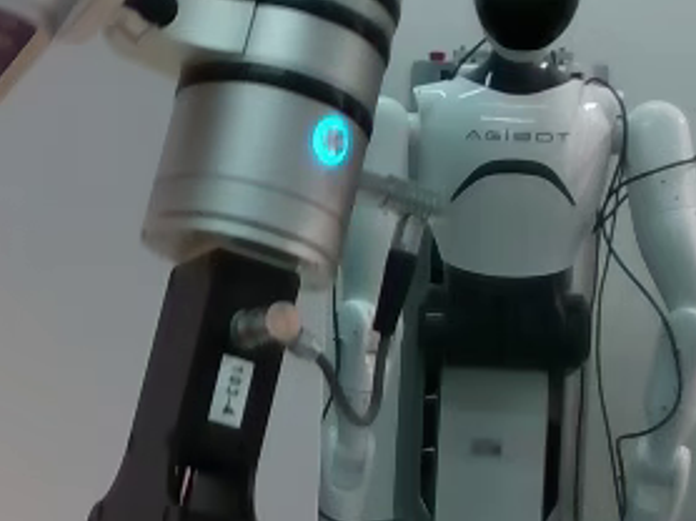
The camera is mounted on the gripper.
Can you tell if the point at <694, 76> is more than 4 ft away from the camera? yes
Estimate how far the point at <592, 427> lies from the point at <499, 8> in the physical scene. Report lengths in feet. approx. 2.4 ft
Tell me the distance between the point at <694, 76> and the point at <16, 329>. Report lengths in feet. approx. 6.9 ft
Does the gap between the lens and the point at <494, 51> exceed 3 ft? yes
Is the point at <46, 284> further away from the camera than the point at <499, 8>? no
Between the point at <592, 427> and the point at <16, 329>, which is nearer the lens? the point at <16, 329>
